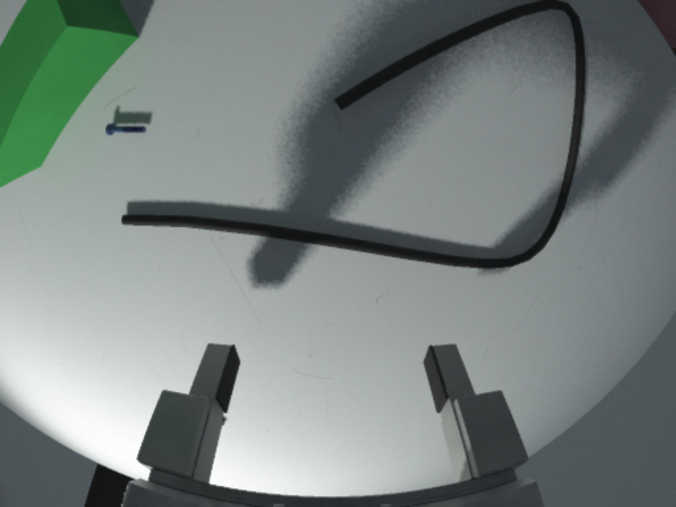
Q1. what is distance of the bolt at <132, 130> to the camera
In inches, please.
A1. 3.7 inches

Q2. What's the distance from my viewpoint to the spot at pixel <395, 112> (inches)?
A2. 4.1 inches

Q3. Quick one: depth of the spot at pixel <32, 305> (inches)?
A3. 5.8 inches

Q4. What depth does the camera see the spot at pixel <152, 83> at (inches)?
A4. 3.5 inches

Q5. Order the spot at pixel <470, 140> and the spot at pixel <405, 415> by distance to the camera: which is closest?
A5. the spot at pixel <470, 140>

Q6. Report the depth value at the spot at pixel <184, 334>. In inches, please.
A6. 6.4 inches

